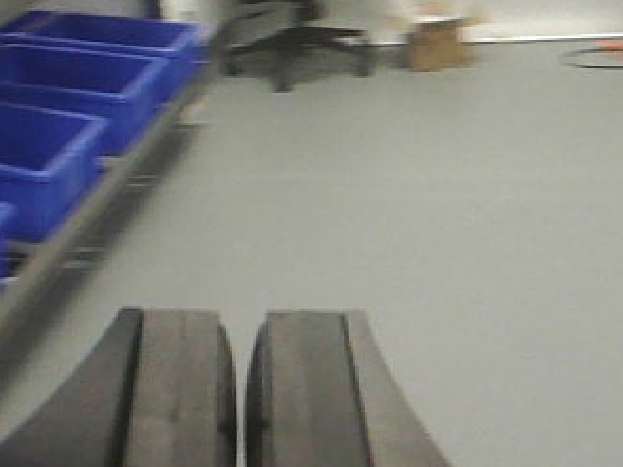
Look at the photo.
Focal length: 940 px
### The spot at (90, 283) — depth? Round it. Use a full sentence.
From where the picture was taken, the spot at (90, 283) is about 224 cm away.

### For this photo, is the spot at (500, 291) or the spot at (549, 160) closer to the camera? Use a full sentence.
Of the spot at (500, 291) and the spot at (549, 160), the shallower in depth is the spot at (500, 291).

### Can you tell me which is farther away, the spot at (287, 133) or the spot at (320, 186)? Use a full sentence.
Between the spot at (287, 133) and the spot at (320, 186), the object deeper in the scene is the spot at (287, 133).

### Is the camera closer to the spot at (122, 223) than to the spot at (462, 405)? Yes or no?
no

